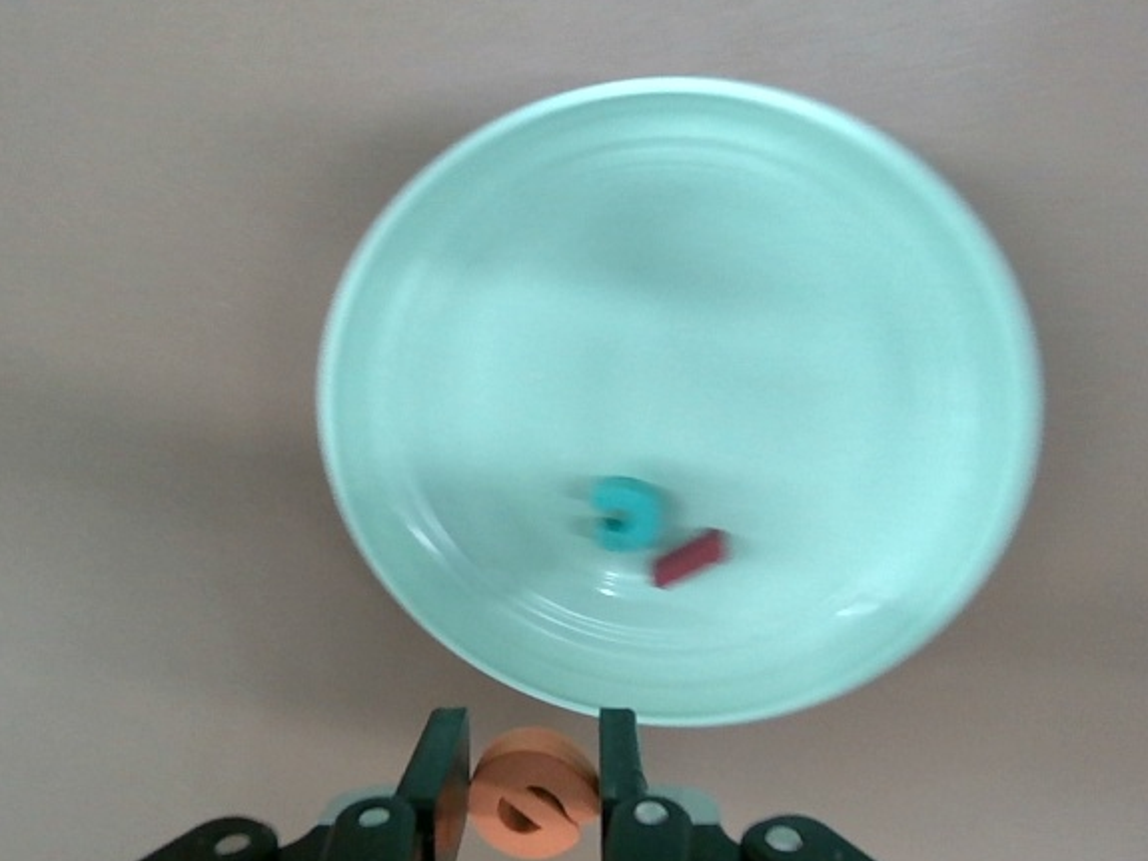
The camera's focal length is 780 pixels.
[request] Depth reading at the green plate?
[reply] 8.6 inches
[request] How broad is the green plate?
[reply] 7.7 inches
